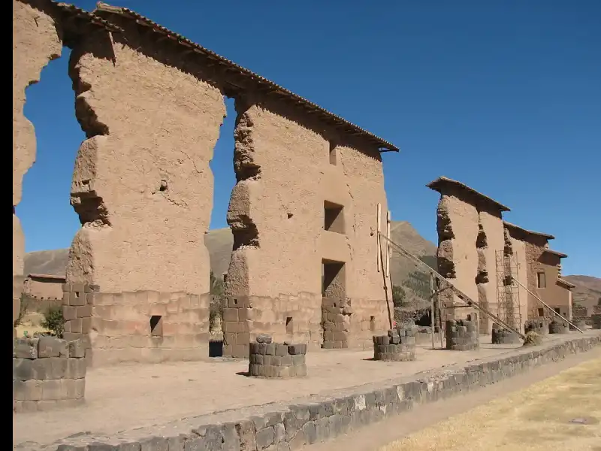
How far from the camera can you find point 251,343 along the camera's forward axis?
37.7 ft

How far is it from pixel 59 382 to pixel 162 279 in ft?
17.5

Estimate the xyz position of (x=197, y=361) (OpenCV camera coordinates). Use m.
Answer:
(-2.45, 3.22, 13.49)

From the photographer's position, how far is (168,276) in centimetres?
1299

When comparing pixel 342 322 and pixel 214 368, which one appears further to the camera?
pixel 342 322

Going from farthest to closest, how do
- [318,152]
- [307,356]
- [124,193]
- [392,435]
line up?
[318,152]
[307,356]
[124,193]
[392,435]

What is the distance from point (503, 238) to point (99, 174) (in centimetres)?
2618

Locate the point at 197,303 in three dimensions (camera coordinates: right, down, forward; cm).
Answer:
(-247, 187, 1366)

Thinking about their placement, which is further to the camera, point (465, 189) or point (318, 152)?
point (465, 189)

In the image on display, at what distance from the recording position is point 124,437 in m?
5.17

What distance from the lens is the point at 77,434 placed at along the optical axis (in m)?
5.57

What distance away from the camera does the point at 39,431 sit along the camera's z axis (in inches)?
240

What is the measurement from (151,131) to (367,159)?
1048 centimetres

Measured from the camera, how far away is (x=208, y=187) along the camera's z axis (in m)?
14.3

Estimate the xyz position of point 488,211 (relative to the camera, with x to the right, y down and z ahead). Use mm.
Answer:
(10111, -746, 30137)

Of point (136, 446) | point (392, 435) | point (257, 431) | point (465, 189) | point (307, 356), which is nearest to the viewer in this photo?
point (136, 446)

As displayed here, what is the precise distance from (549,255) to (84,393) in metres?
36.1

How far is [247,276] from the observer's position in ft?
49.1

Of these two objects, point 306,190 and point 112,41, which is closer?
point 112,41

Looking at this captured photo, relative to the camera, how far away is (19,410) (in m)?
7.30

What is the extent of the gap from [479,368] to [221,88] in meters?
9.63

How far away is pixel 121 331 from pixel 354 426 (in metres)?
5.99

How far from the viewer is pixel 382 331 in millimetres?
21185
